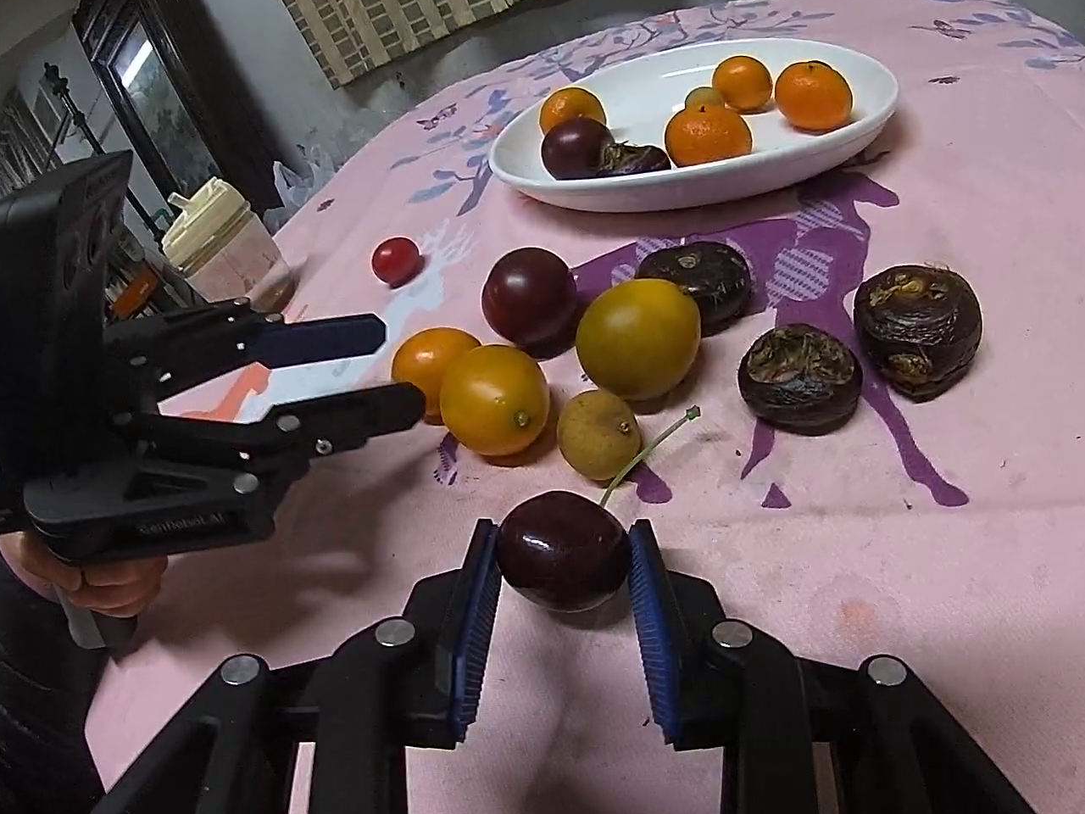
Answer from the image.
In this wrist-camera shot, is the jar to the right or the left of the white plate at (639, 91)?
left
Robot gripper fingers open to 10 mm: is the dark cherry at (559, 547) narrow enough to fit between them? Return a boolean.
false
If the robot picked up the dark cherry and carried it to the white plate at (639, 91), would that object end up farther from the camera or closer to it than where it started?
farther
